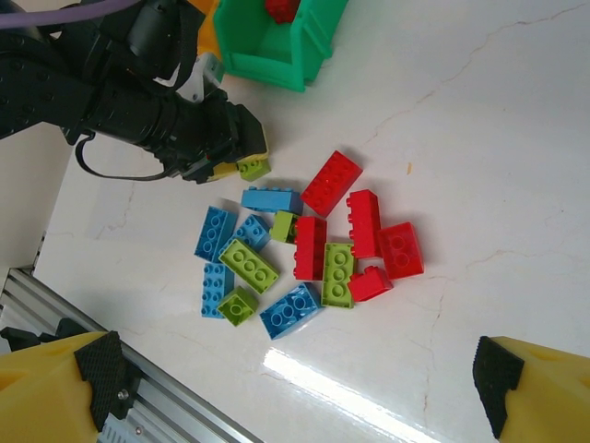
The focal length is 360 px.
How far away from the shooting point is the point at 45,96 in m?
0.232

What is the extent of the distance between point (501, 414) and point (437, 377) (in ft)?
0.866

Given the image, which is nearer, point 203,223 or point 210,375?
point 210,375

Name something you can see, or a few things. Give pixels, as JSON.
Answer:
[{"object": "green bin", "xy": [276, 55]}]

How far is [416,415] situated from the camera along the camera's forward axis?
320 millimetres

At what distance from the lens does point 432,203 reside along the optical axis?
342 millimetres

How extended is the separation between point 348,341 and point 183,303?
22.7 centimetres

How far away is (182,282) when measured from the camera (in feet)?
1.566

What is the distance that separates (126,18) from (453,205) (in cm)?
30.2

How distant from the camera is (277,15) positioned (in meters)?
0.440

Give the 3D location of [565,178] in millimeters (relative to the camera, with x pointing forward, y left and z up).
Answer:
(295, -224, 35)

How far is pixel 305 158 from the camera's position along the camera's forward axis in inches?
16.38

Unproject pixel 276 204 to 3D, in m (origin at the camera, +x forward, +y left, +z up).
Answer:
(0.388, 0.018, 0.018)

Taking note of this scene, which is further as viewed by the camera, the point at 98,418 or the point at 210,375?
the point at 210,375

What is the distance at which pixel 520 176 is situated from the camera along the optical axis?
1.018 feet

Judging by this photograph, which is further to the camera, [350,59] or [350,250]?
[350,59]

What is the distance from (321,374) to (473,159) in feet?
0.839

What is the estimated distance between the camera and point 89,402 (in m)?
0.081
